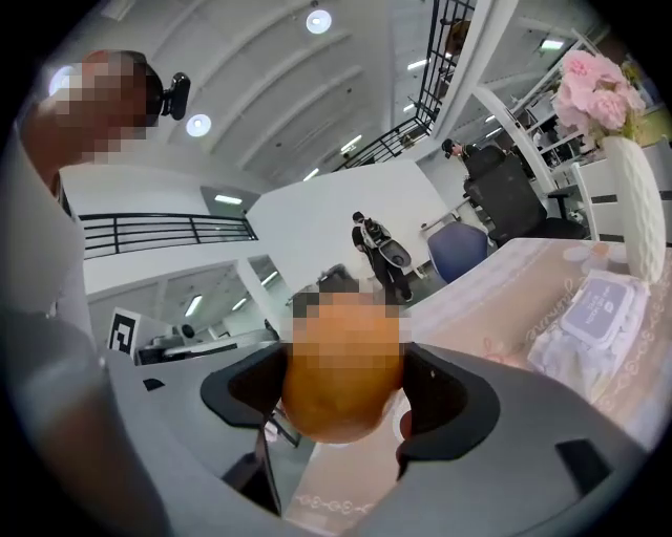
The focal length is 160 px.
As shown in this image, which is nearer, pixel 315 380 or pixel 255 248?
pixel 315 380

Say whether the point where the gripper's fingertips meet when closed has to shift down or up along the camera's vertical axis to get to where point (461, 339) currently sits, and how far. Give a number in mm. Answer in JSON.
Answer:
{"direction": "down", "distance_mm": 92}

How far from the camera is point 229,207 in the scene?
4.032 metres

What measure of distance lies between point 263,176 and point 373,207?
16.619 ft

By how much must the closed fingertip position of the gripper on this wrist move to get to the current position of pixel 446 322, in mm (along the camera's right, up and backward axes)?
(261, -81, -221)

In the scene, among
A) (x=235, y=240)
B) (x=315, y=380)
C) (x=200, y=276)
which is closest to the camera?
(x=315, y=380)

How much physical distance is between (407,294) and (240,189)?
210.15 inches

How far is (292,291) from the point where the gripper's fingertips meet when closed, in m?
3.779

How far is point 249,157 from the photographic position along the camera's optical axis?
170.32 inches

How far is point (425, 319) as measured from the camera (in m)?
0.397

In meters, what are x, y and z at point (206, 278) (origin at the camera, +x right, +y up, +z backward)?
(-2.987, -0.263, -2.918)

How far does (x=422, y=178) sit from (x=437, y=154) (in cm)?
314.1

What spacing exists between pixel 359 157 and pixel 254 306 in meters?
6.438

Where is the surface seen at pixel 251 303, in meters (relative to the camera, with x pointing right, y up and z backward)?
(-3.377, -1.406, -5.490)

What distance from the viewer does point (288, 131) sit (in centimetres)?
427.9

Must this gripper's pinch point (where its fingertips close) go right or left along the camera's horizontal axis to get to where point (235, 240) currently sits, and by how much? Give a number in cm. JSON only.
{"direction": "left", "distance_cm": 240.8}

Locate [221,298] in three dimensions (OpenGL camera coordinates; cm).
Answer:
(-390.4, -103.9, -443.0)

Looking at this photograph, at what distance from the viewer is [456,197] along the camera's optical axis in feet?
14.217

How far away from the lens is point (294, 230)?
11.328 ft

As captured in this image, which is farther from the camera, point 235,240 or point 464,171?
point 464,171

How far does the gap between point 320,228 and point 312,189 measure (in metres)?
0.901

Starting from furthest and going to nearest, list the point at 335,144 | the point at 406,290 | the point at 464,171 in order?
the point at 335,144 → the point at 464,171 → the point at 406,290

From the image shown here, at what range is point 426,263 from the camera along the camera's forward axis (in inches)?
113.00

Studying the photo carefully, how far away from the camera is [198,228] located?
2.571m

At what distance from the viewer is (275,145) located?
14.777ft

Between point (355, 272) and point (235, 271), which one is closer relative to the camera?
point (355, 272)

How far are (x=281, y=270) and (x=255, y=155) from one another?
13.910 feet
